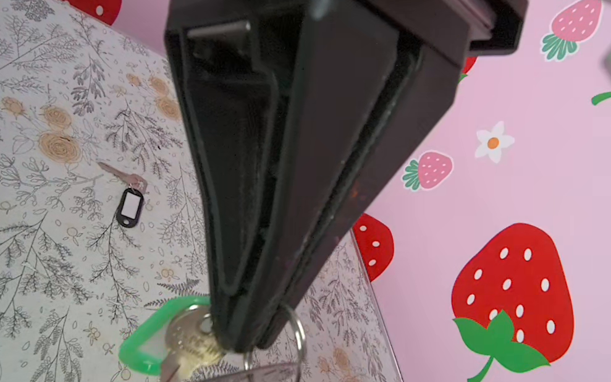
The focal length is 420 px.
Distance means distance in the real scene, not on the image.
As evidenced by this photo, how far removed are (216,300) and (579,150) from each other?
60.1 centimetres

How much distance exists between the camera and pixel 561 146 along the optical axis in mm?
570

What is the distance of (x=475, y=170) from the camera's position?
655 mm

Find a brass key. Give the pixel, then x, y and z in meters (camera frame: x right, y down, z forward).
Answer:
(193, 341), at (-0.031, 0.039, 0.117)

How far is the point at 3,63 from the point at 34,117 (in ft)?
0.222

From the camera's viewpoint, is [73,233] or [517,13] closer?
[517,13]

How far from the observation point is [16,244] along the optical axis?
14.33 inches

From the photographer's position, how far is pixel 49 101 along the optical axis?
471 millimetres

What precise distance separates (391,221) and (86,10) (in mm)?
583

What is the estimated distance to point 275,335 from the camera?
106 millimetres

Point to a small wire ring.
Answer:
(279, 366)

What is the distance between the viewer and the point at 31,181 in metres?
0.405

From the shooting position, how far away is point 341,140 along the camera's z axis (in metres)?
0.083

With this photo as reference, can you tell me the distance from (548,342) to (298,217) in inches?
22.15

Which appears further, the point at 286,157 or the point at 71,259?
the point at 71,259

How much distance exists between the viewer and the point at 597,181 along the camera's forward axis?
526mm

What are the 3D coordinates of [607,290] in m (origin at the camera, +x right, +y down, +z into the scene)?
(0.371, 0.114, 0.486)

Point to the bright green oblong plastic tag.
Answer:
(143, 347)

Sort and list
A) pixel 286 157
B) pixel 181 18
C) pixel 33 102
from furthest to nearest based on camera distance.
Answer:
1. pixel 33 102
2. pixel 181 18
3. pixel 286 157

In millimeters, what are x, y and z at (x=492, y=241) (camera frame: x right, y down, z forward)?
(280, 72, 604)
